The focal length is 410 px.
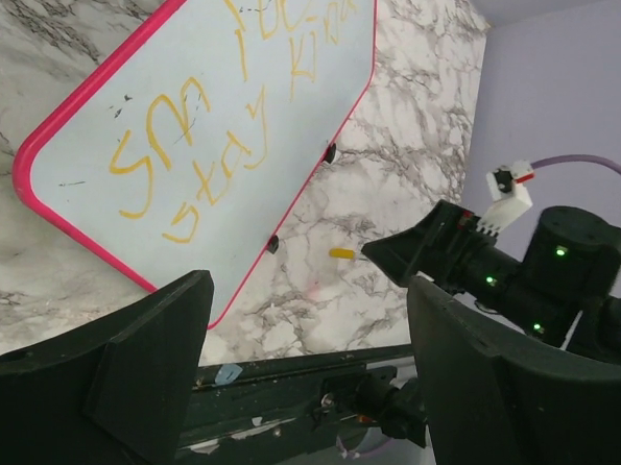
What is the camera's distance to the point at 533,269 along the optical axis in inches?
13.81

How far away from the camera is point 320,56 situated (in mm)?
417

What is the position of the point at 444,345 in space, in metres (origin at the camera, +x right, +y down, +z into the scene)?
(0.034, 0.029, 0.102)

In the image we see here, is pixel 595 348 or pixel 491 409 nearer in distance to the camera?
pixel 491 409

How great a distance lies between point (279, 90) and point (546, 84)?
71.0 centimetres

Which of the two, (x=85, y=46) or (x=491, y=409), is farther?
(x=85, y=46)

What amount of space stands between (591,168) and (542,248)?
21.55 inches

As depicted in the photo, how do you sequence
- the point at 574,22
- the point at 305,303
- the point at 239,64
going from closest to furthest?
the point at 239,64 → the point at 305,303 → the point at 574,22

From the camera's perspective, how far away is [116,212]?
25.5 centimetres

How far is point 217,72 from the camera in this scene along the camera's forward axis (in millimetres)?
288

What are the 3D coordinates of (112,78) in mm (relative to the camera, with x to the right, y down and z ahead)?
(-104, -81, 216)

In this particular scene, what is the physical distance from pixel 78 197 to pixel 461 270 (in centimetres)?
34.6

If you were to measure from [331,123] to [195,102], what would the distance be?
264 mm

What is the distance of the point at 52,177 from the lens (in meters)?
0.208

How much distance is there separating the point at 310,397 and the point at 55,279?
1.290 feet

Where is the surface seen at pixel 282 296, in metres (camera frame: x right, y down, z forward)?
(-0.038, 0.086, 0.552)

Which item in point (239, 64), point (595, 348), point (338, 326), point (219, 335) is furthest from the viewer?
point (338, 326)

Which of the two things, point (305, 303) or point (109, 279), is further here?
point (305, 303)

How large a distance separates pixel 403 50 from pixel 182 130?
53.4 cm

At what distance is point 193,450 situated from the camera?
18.74 inches

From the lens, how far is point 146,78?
0.773 ft

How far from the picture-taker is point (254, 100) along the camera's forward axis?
34.1 centimetres

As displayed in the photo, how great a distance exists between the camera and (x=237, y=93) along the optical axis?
0.318 m
